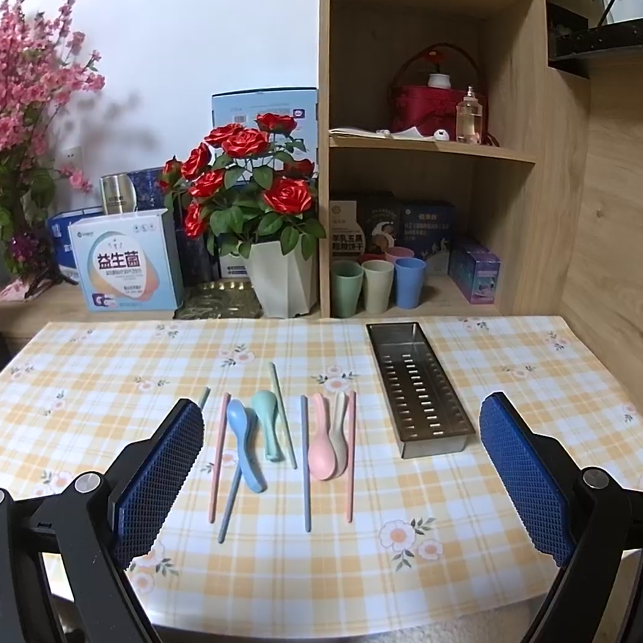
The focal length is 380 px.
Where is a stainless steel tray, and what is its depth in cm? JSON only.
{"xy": [430, 420], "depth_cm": 49.5}
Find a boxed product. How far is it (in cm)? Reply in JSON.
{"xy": [128, 266], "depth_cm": 79.2}
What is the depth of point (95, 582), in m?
0.04
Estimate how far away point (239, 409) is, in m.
0.48
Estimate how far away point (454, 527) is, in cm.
34.2
